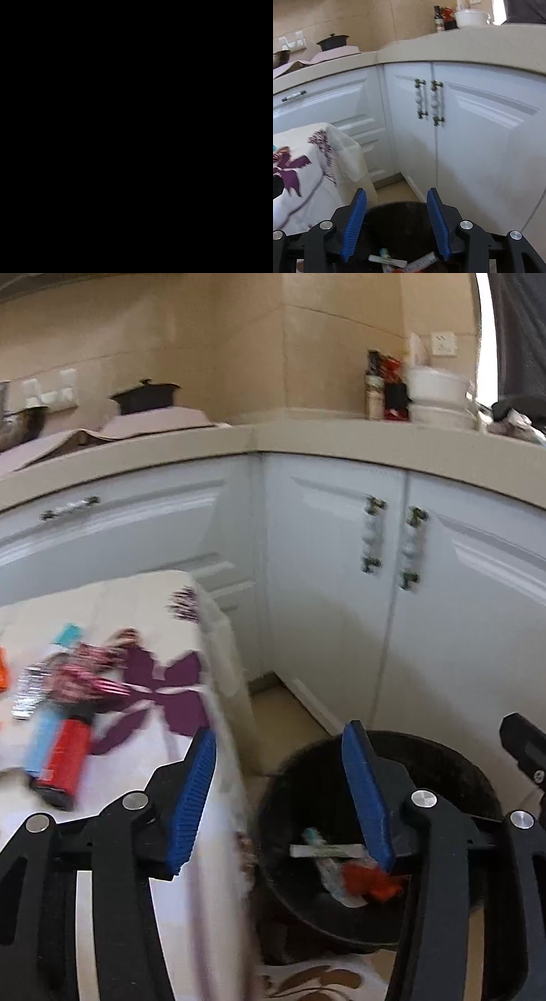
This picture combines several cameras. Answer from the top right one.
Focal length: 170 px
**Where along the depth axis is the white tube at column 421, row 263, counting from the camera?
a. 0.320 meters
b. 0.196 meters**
a.

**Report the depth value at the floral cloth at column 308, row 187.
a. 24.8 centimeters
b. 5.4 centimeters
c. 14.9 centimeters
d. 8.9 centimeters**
a.

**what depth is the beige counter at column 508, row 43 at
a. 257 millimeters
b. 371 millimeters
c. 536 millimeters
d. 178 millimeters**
d.

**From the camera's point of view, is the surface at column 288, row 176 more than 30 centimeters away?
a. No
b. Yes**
a.

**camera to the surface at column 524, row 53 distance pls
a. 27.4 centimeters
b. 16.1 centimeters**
b.

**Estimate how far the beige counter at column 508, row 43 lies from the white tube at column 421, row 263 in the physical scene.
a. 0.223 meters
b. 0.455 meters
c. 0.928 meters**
b.

